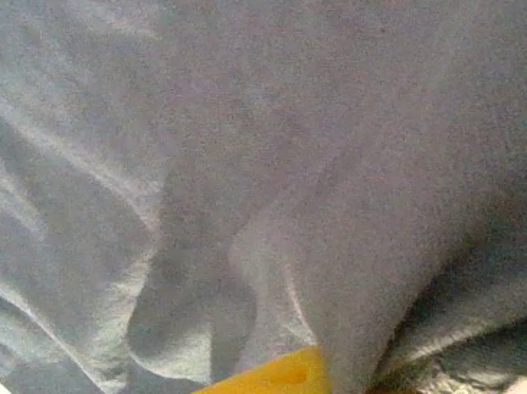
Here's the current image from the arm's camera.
[INFO] shift to point the gripper at the grey cloth at x=340, y=3 (metres; positive means left and up): (0.002, 0.048)
[INFO] approach-axis distance from fingertips to the grey cloth at x=340, y=3 (metres): 0.070
